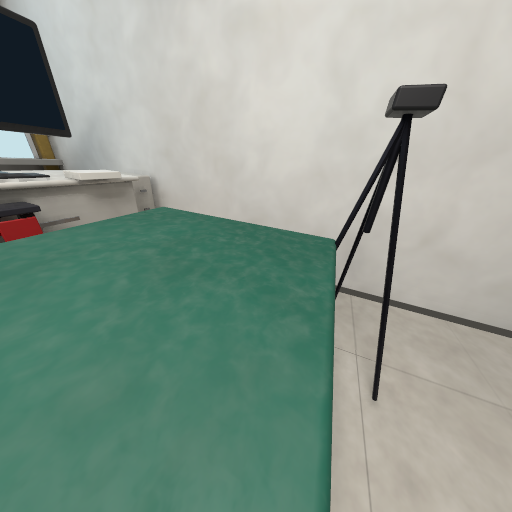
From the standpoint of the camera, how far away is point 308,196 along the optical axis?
1.61 meters

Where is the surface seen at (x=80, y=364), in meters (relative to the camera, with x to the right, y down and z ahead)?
(-0.256, 0.159, 0.274)

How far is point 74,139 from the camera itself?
2.35m

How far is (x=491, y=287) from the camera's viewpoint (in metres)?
1.39

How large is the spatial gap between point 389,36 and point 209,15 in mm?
1241

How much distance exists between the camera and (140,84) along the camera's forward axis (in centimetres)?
175.7

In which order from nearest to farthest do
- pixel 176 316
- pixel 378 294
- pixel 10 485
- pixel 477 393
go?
pixel 10 485 < pixel 176 316 < pixel 477 393 < pixel 378 294

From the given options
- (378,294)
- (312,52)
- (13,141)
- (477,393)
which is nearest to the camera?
(477,393)

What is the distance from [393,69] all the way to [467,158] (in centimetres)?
71.7

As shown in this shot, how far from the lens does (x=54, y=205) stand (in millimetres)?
1312

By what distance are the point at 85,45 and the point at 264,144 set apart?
2043mm

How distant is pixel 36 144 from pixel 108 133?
3.988 ft

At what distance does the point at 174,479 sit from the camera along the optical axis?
0.602ft

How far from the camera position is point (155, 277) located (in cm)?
47.8

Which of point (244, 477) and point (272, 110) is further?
point (272, 110)

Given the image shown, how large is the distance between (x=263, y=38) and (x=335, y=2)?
46.1cm

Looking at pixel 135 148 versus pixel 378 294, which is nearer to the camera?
pixel 378 294

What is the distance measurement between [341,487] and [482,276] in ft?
5.51

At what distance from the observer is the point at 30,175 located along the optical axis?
4.059 feet

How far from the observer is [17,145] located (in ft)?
7.59

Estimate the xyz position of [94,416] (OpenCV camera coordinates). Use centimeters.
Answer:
(-19.1, 19.0, 22.2)

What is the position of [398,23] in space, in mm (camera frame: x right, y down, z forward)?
(809, -1320, 1065)
